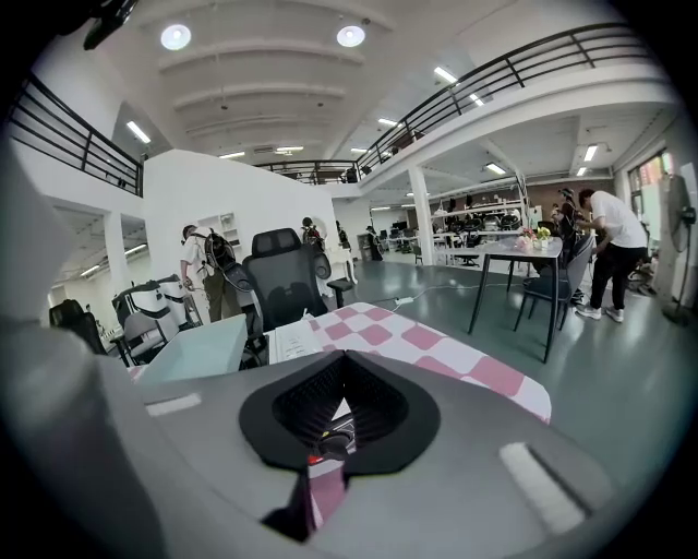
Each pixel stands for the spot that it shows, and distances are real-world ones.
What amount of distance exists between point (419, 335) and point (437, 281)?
9.117 ft

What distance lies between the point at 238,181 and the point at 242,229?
3.200 ft

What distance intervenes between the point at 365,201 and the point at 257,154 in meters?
5.689

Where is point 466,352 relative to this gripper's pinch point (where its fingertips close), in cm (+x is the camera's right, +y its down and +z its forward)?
(24.1, 10.4, 16.1)

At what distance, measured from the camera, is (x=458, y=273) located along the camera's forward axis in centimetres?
287.9

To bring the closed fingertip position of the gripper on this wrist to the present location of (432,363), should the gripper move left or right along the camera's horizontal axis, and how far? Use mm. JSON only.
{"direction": "right", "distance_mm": 167}

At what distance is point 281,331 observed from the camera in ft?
1.084

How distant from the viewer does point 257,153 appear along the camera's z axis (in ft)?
20.128

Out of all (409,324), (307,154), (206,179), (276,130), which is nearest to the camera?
(409,324)

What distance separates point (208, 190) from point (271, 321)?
9.963 feet

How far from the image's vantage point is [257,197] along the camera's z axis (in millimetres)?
2796

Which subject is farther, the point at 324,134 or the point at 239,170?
the point at 324,134

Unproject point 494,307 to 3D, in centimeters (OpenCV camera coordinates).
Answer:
(169.4, 39.6, 151.4)

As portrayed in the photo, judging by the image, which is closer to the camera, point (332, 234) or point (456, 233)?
point (456, 233)

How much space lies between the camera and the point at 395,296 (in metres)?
2.500

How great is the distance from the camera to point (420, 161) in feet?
9.806

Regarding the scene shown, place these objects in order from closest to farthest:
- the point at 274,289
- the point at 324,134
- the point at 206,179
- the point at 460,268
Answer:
the point at 274,289
the point at 206,179
the point at 460,268
the point at 324,134

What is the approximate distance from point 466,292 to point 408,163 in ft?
10.086

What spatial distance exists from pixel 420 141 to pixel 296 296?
12.393 feet

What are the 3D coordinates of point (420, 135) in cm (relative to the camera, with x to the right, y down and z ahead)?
(175.3, -333.0, 311.5)

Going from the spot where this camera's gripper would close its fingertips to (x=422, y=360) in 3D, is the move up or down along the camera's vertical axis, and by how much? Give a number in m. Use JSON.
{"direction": "down", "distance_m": 0.117}

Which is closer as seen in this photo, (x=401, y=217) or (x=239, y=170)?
(x=239, y=170)

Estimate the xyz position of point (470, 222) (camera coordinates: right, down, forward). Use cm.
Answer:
(239.2, -99.6, 270.8)

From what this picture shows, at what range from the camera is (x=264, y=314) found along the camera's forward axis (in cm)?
104.0

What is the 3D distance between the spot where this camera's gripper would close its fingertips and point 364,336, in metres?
0.323

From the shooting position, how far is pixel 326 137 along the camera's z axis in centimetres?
632.7

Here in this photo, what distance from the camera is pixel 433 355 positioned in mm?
287
